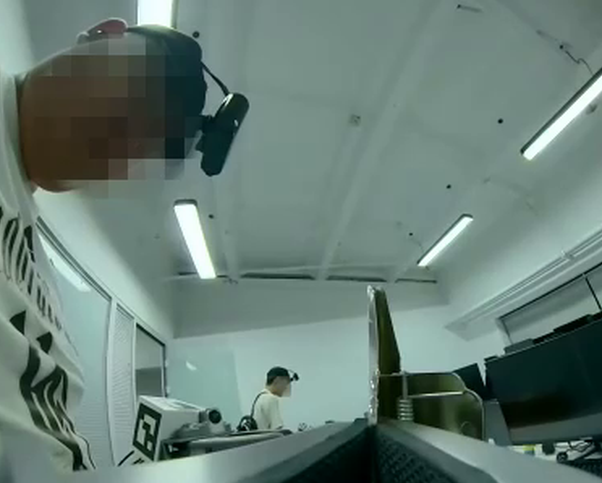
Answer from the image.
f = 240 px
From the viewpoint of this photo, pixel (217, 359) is three hundred twenty-eight centimetres away.
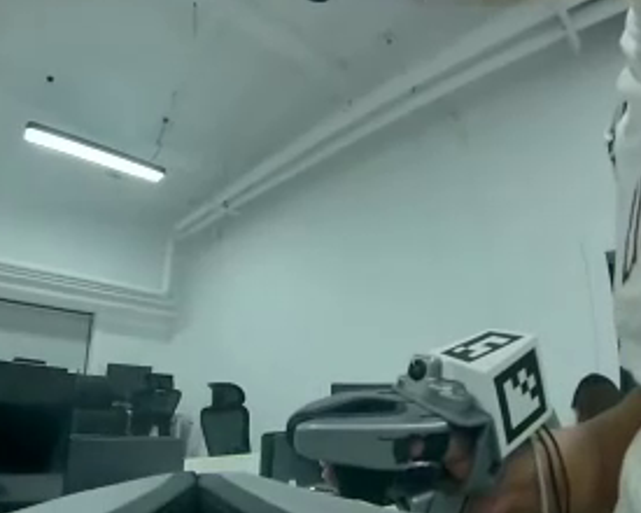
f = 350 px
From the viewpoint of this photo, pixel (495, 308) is two hundred two centimetres away.
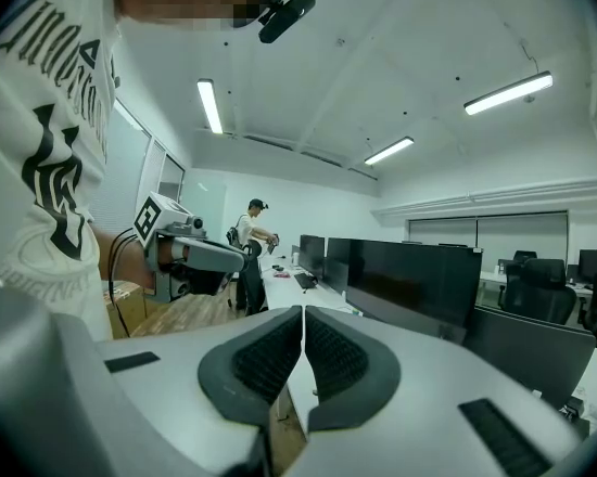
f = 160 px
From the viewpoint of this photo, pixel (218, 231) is three hundred thirty-seven centimetres away.
